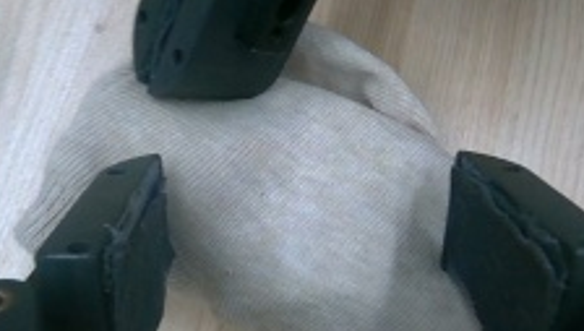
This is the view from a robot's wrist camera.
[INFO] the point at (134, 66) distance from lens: 10 cm.
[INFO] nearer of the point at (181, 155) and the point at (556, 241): The point at (556, 241).
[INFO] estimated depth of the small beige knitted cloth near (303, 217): 11 cm.
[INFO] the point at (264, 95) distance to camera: 11 cm.
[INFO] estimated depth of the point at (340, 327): 10 cm.
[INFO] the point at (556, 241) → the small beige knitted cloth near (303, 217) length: 5 cm.
